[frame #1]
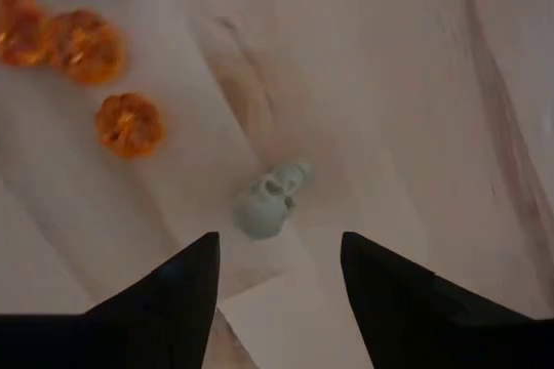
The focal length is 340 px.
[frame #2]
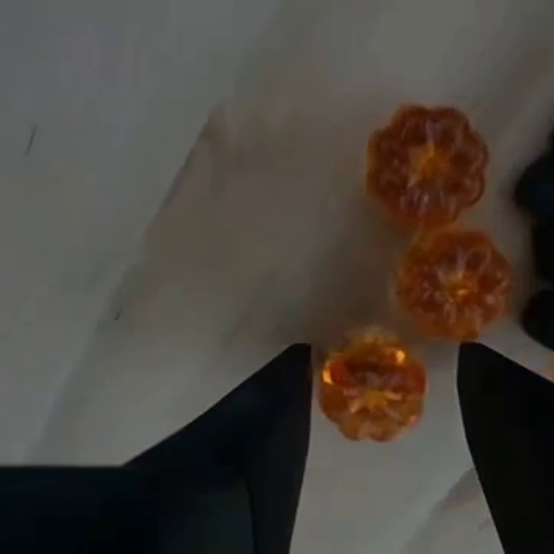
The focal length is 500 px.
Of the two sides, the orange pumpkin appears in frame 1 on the left.
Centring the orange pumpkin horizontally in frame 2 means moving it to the left.
